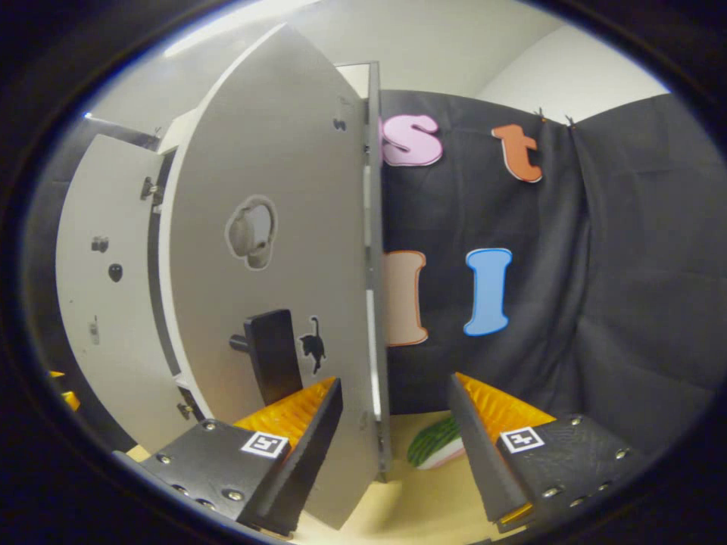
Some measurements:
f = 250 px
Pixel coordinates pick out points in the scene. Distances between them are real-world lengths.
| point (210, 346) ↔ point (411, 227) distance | 66.7 centimetres |
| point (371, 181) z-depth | 32.3 centimetres |
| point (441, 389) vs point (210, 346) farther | point (441, 389) |
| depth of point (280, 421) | 8.1 centimetres |
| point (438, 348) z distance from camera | 72.7 centimetres |
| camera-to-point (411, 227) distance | 69.8 centimetres |
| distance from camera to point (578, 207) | 64.1 centimetres |
